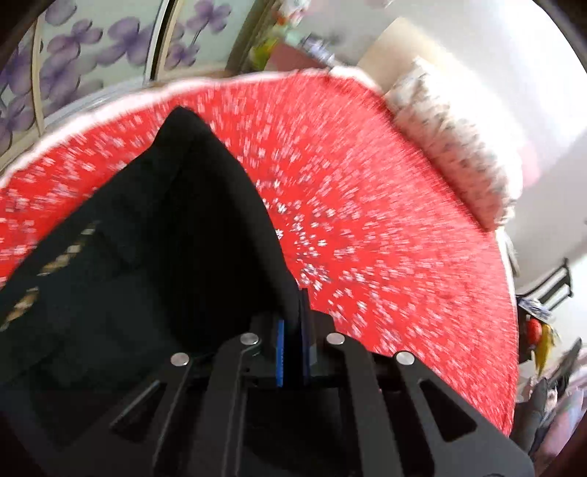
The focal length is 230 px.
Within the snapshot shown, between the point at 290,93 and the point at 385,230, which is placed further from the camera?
the point at 290,93

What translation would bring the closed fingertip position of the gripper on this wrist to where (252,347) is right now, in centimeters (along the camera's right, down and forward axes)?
(-1.4, 0.2, -6.1)

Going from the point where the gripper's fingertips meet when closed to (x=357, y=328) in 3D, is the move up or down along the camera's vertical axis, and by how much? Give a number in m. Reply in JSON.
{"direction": "down", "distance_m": 0.068}

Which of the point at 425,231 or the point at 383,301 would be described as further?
the point at 425,231

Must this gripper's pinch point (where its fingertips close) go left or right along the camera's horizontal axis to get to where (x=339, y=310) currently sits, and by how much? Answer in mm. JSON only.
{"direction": "right", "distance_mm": 53}

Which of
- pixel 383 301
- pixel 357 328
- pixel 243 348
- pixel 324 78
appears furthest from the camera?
pixel 324 78

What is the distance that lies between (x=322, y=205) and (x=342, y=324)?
163 millimetres

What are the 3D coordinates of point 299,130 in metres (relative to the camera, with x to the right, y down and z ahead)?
(0.013, -0.203, 0.388)

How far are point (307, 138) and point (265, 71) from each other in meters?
1.322

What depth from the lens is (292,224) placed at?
0.887 feet

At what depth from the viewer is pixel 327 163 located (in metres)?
0.374

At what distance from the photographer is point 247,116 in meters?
0.336

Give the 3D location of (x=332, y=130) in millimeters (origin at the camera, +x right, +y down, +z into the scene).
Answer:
(87, -242, 456)

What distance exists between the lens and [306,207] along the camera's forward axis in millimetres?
295

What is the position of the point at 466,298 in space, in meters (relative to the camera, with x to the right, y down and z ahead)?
(0.413, 0.140, 0.406)

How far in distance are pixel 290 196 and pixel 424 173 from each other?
0.591m

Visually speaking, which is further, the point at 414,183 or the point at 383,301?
the point at 414,183

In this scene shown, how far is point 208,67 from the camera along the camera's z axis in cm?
130.8

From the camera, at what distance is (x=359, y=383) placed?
5.2 centimetres

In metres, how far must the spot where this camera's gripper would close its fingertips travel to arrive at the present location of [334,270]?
0.144

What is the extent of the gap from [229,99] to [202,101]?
0.056 meters

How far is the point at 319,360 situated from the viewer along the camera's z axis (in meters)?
0.067

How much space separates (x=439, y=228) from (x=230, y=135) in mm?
526

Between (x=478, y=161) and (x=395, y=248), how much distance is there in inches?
28.26

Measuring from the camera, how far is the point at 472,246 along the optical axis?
58.6cm

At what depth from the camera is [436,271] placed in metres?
0.386

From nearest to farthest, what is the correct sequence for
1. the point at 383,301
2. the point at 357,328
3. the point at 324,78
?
the point at 357,328
the point at 383,301
the point at 324,78
